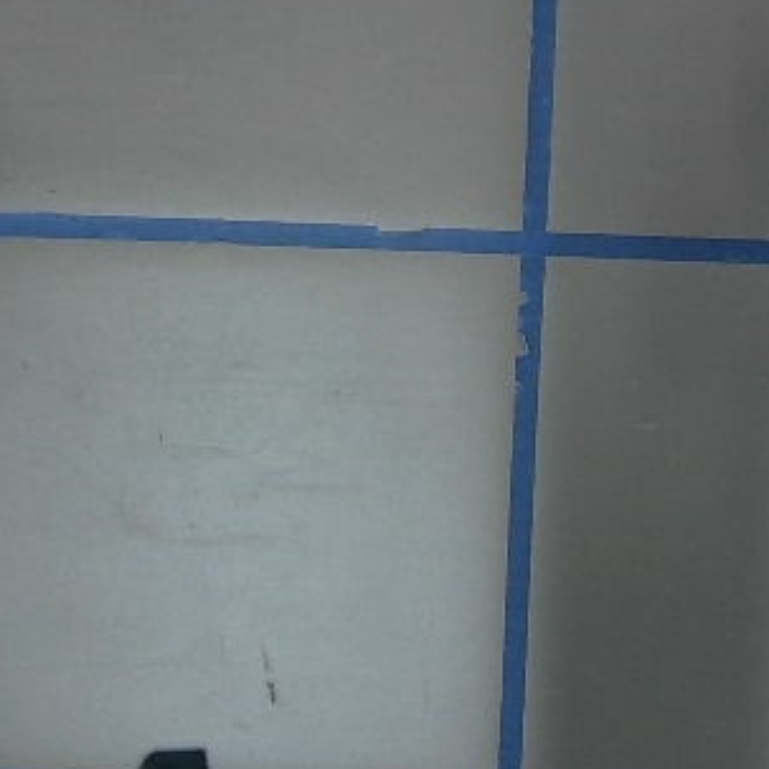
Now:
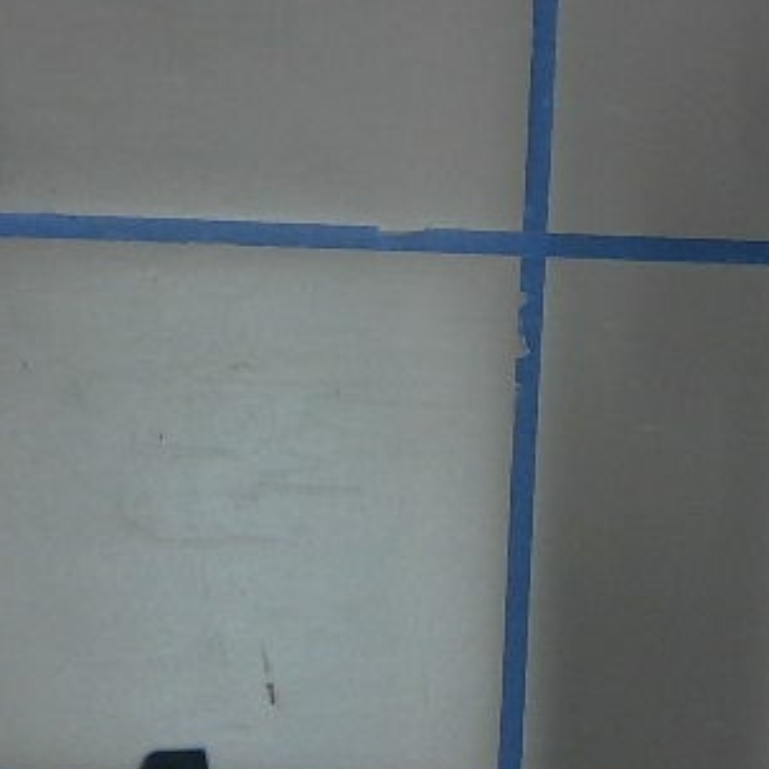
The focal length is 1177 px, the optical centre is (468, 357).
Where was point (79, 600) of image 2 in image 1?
[80, 599]
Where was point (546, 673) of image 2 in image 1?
[546, 672]
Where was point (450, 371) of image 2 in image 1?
[449, 370]
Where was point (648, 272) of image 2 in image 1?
[647, 271]
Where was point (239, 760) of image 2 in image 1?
[240, 758]
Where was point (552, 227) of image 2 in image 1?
[551, 226]
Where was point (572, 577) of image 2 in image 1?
[571, 575]
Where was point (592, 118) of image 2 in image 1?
[591, 116]
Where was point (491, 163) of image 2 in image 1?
[490, 162]
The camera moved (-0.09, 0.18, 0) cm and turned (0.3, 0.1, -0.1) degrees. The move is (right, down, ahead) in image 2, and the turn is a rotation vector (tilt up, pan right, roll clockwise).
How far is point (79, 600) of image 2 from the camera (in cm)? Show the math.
Same point in image 1: (80, 599)
Lens distortion: small
With the camera's turn undone = (80, 599) rotated by (-0.3, -0.1, 0.1) degrees = (77, 605)
Shift in y = 605 − 600 = 5 px, too small to triangulate
Estimated depth ≈ 50.0 cm
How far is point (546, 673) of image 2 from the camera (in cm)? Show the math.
Same point in image 1: (546, 672)
Lens distortion: small
With the camera's turn undone = (546, 672) rotated by (-0.3, -0.1, 0.1) degrees = (543, 679)
Shift in y = 679 − 673 = 6 px, too small to triangulate
Estimated depth ≈ 49.9 cm
